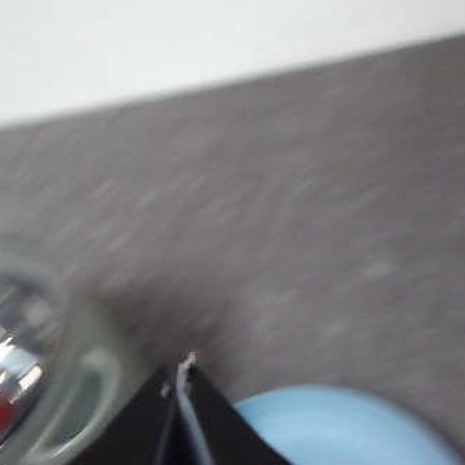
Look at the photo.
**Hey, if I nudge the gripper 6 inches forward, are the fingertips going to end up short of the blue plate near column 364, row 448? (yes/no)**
Yes.

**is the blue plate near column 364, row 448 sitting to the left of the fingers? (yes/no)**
No.

